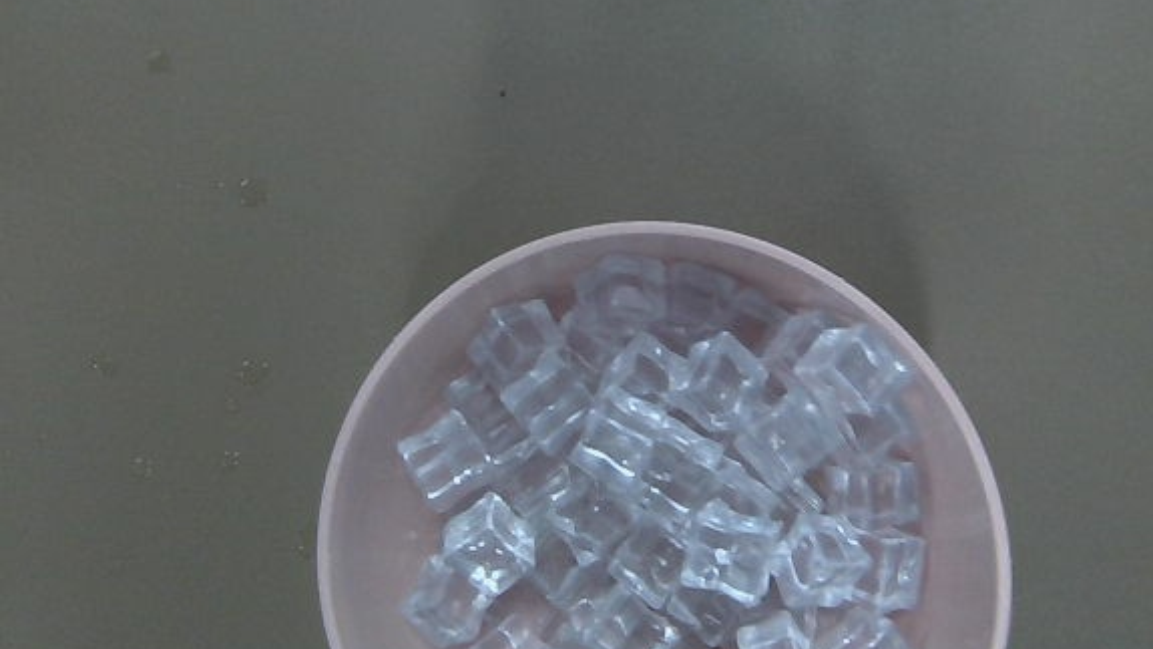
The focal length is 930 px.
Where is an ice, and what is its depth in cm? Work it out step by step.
Pixel: (489, 541)
Endpoints: (460, 515), (521, 576)
Apparent size = sqrt((521 - 460)**2 + (576 - 515)**2) = 86 px
Actual size ~ 2.9 cm
Distance = focal length * actual size / apparent size = 930 * 2.9 / 86 = 31.4 cm
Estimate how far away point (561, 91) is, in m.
0.36
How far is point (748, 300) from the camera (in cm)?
30.3
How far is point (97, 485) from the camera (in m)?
0.39
